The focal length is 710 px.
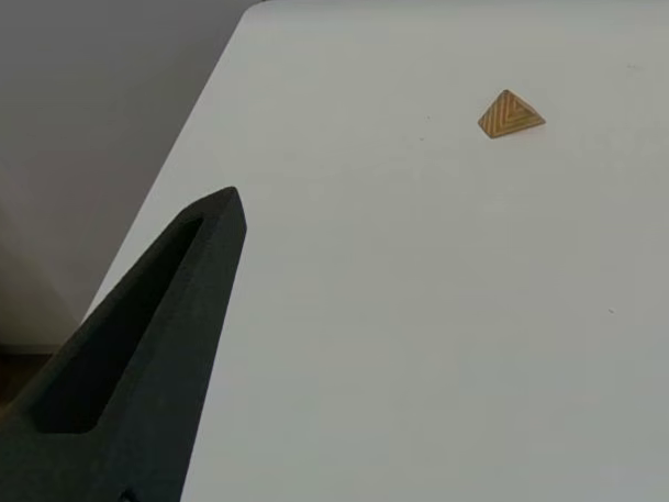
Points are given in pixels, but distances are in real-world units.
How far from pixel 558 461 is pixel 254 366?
0.17 metres

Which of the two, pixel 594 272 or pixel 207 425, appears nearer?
pixel 207 425

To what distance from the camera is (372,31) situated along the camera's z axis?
0.66 m

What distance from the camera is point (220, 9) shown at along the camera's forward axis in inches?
30.06

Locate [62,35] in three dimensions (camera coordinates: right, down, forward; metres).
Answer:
(-0.287, -0.233, 0.825)

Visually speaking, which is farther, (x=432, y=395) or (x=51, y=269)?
(x=51, y=269)

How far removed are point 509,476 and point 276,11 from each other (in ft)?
1.72

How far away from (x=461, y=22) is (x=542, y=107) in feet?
0.52

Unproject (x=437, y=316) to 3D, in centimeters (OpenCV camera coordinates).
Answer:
(6.1, 3.8, 40.9)

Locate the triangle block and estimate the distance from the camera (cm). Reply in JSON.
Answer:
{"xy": [510, 115], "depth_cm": 53.4}

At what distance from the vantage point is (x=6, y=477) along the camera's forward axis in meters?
0.07

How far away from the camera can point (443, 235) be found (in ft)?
1.50

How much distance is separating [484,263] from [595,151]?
5.55 inches

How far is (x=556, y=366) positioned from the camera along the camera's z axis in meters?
0.37

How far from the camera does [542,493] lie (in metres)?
0.32

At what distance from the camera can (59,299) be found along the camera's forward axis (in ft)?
3.89

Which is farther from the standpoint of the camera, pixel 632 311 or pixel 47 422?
pixel 632 311

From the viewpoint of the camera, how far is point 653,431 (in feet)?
1.10
